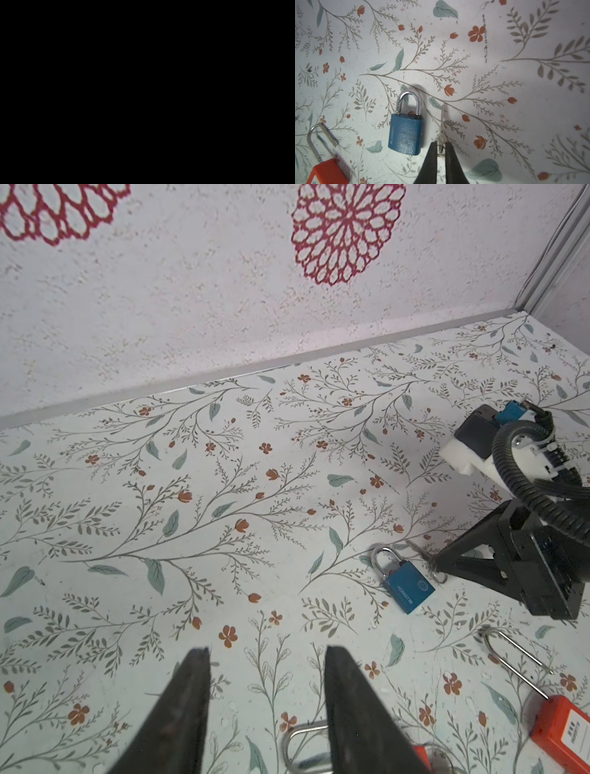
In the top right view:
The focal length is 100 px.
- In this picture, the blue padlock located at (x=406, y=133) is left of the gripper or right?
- Left
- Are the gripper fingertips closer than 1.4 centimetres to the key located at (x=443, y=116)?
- No
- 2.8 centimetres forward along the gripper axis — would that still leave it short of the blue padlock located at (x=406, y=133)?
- No
